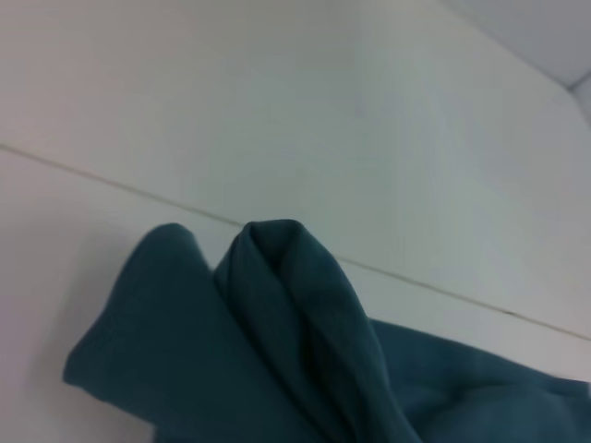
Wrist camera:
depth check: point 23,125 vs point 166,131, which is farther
point 166,131
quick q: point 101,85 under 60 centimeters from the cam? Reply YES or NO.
YES
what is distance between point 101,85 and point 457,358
~31.9 centimeters
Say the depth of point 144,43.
~42.4 centimeters
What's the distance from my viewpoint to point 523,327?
~51.5 centimeters
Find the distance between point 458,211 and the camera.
~56.5 centimeters
